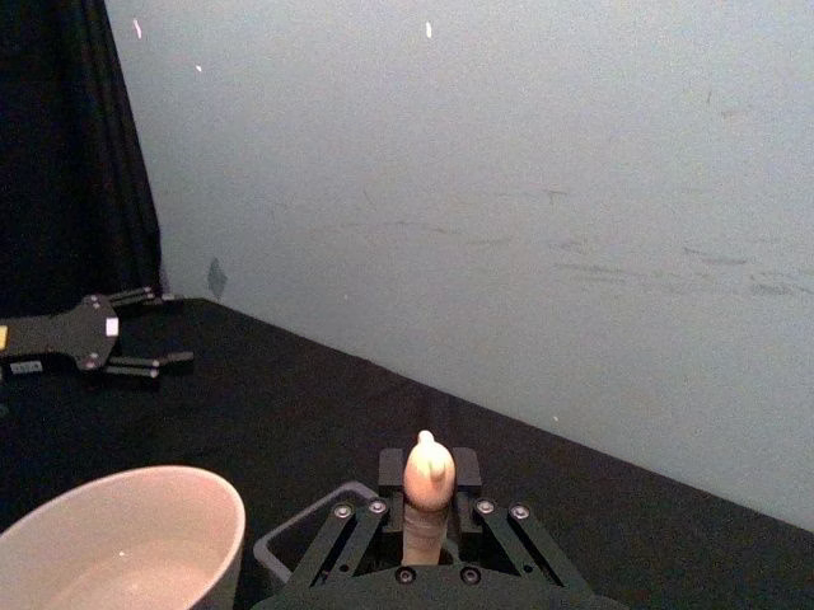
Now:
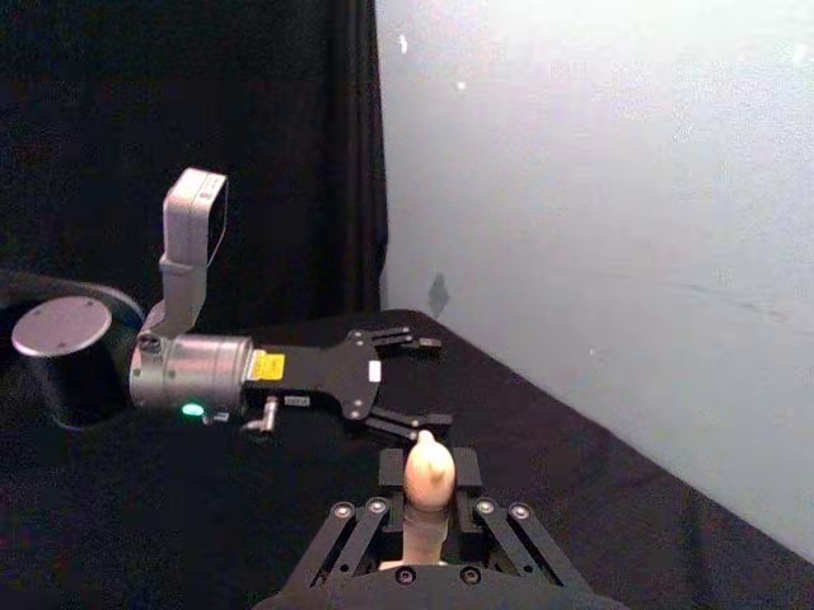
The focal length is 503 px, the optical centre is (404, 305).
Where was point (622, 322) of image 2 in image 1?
[362, 264]
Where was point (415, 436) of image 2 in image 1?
[158, 375]
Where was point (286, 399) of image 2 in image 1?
[13, 367]
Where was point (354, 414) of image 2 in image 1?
[89, 366]
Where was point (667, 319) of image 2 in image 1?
[391, 254]
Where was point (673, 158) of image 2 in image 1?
[370, 119]
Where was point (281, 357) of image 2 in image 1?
[4, 329]
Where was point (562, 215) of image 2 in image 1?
[303, 180]
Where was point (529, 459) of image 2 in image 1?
[299, 395]
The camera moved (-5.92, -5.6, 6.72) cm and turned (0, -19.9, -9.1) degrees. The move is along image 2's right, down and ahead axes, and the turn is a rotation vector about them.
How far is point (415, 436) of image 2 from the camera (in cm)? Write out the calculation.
Match in image 1: (158, 375)
Lens distortion: small
With the camera's turn undone = (158, 375) rotated by (0, 19.9, 9.1) degrees = (342, 345)
Disparity in y = 345 - 436 = -91 px
Pixels from centre = 345 - 305 = 40 px
Depth = (focal length * move down - pixels from centre * move ahead) / disparity = (503 * (-5.6) - 40 * 6.72) / (-91) = (-2816.8 - 268.8) / (-91) = -3085.6 / (-91) = 33.9 cm
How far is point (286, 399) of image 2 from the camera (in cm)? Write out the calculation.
Match in image 1: (13, 367)
Lens distortion: small
With the camera's turn undone = (13, 367) rotated by (0, 19.9, 9.1) degrees = (237, 317)
Disparity in y = 317 - 399 = -82 px
Pixels from centre = 317 - 305 = 12 px
Depth = (focal length * move down - pixels from centre * move ahead) / disparity = (503 * (-5.6) - 12 * 6.72) / (-82) = (-2816.8 - 80.64) / (-82) = -2897.44 / (-82) = 35.3 cm
